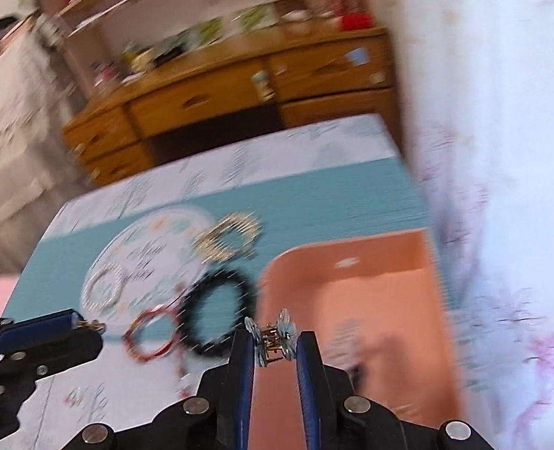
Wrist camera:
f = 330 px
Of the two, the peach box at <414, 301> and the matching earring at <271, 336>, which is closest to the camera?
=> matching earring
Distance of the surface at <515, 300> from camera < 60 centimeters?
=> Yes
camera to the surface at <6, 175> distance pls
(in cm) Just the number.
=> 107.3
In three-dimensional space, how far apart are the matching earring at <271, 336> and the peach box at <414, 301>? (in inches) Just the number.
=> 6.8
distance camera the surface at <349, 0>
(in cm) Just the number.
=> 90.1
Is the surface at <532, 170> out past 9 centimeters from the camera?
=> Yes
